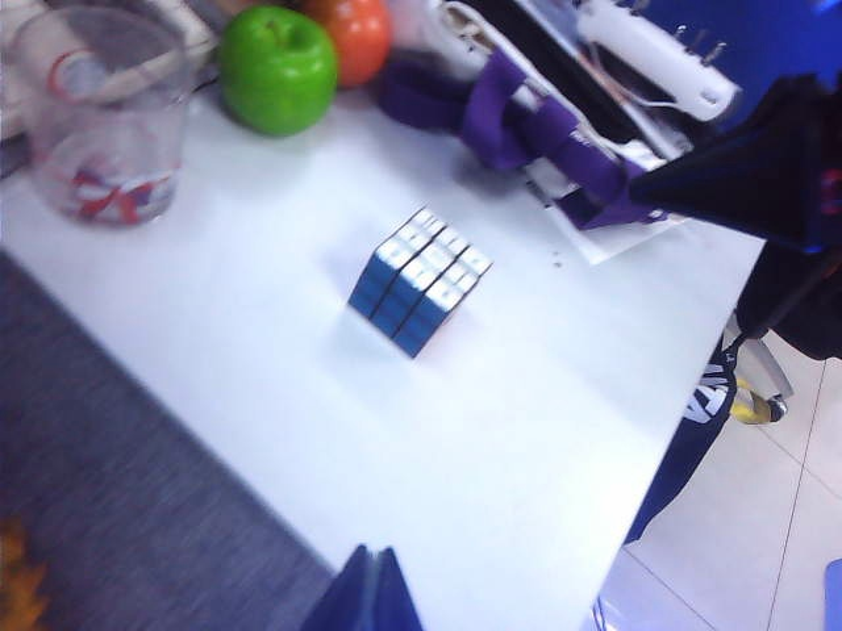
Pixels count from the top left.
how far till the fingertips are even with the apple at x=279, y=71
(in mm) No need to be exact.

about 346 mm

Estimate how far the apple at x=279, y=71 sits to the left or right of the gripper tips. (in mm) No need to be exact.

left by 92 mm

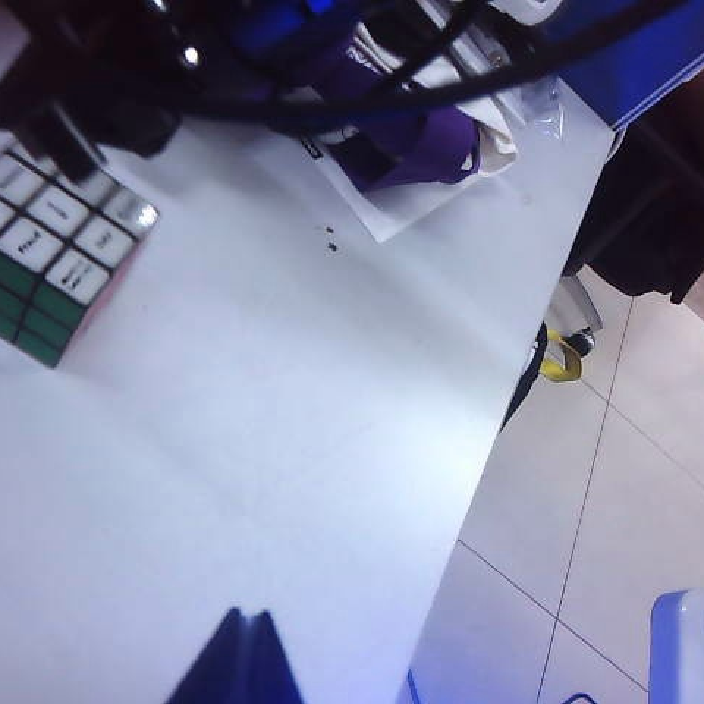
how far till the fingertips are even with the cube at x=31, y=245
(in mm) No need to be exact.

about 156 mm

Estimate how far the cube at x=31, y=245 sits to the left or right of the gripper tips. (in mm) No need to be exact.

left by 90 mm

